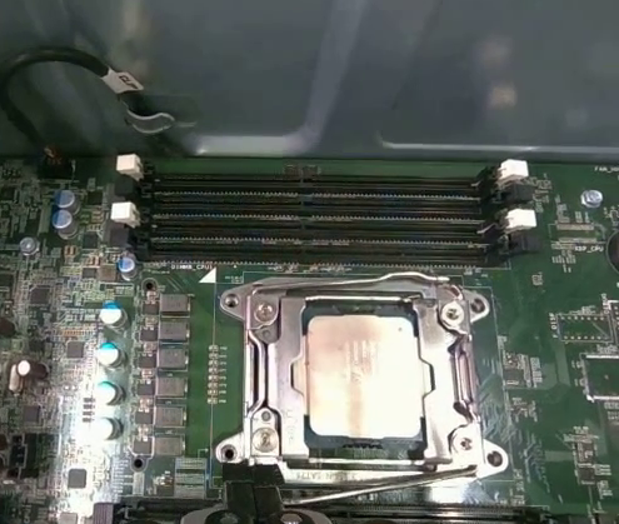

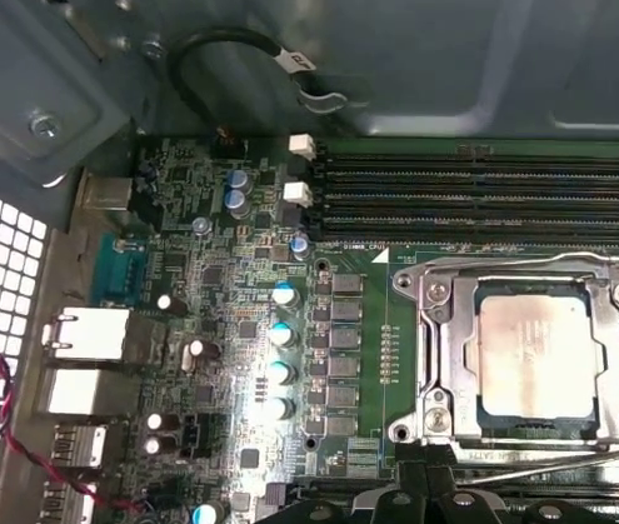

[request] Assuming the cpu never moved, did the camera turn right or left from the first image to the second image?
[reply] left
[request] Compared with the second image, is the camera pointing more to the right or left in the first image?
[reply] right
